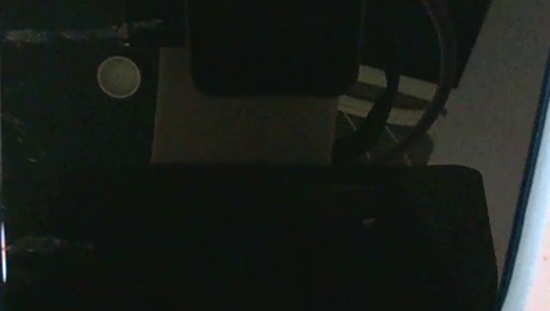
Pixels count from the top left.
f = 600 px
the dark-screened phone @ (243, 216) depth (from camera): 84 millimetres
the point at (424, 87) distance from viewpoint: 82 millimetres
measured depth of the point at (155, 230): 83 millimetres
3D dist the dark-screened phone @ (243, 216) to the point at (155, 230): 13 millimetres
the point at (206, 285) depth value: 85 millimetres
line length the point at (372, 102) to the point at (10, 277): 57 millimetres
depth to the point at (10, 277): 82 millimetres
3D dist the point at (206, 285) to the point at (330, 134): 28 millimetres
